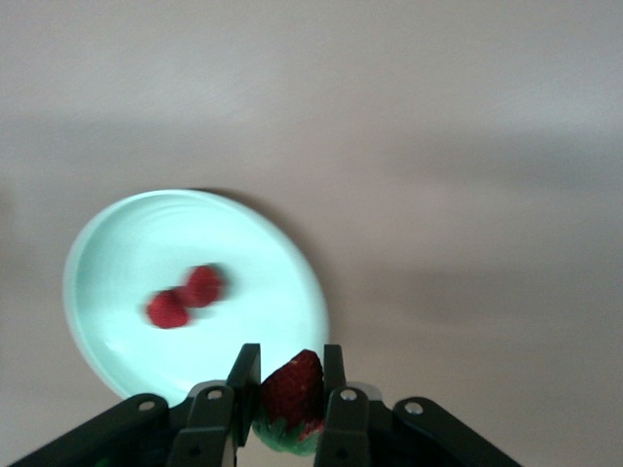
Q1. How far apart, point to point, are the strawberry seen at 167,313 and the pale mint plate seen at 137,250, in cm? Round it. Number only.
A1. 6

